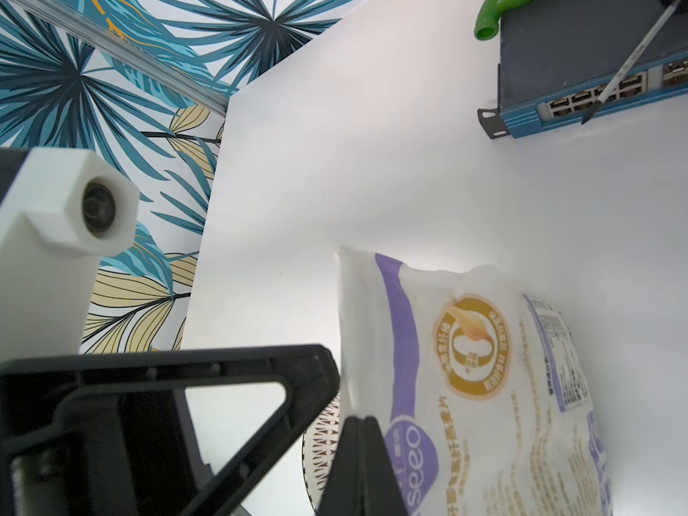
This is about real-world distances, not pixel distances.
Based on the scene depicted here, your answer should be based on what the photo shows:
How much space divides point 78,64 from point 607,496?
948 millimetres

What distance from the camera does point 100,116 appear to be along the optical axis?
664mm

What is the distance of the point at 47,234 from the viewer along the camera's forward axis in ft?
0.361

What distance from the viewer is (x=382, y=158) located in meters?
0.394

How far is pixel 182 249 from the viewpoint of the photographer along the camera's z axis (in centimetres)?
77.3

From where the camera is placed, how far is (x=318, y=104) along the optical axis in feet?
1.687

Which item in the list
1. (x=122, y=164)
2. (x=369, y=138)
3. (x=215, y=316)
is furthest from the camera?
(x=122, y=164)

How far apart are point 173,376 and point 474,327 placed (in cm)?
12.0

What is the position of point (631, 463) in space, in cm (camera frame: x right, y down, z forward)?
(18.5, 12.3, 19.7)

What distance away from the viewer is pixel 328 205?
0.450 meters

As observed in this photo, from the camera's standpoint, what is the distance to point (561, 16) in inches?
9.14

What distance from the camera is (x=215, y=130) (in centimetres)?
83.4

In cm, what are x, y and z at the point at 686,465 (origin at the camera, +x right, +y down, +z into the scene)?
(20.5, 11.5, 18.1)

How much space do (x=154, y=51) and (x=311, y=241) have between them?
577mm

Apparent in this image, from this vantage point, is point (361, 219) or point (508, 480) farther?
point (361, 219)

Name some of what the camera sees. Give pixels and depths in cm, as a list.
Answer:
- bag (477, 389): 13.3 cm

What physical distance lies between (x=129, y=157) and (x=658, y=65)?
838 millimetres

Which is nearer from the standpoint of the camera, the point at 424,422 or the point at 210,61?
the point at 424,422
